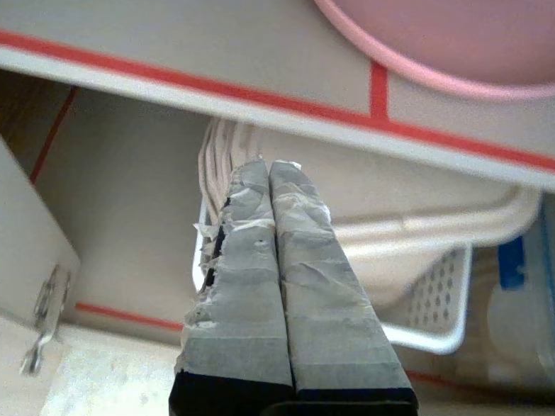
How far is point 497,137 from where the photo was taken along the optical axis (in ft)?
0.835

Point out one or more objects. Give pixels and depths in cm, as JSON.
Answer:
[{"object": "pink dish", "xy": [466, 10], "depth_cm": 27.8}, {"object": "red-edged shelf", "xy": [272, 103], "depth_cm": 23.0}]

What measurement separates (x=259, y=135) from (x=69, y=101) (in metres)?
0.448

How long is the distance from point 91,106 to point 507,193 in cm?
55.3

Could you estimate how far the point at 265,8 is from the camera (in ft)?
0.813

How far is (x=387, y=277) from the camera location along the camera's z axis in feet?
1.486

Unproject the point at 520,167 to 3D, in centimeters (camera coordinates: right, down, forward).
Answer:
(12.6, -2.1, 25.2)

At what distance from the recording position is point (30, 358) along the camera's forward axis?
1.424ft

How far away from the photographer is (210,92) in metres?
0.224

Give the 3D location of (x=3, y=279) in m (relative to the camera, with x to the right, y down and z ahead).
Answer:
(-0.209, 0.055, 0.330)

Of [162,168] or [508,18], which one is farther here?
[162,168]

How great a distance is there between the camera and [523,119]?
0.859 ft

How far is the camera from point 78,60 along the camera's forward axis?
215 mm

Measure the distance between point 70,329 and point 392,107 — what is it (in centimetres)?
44.3

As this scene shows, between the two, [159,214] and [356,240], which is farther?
[159,214]

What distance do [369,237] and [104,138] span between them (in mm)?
457

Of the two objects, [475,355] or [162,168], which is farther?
[162,168]

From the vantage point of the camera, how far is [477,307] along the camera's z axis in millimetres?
532
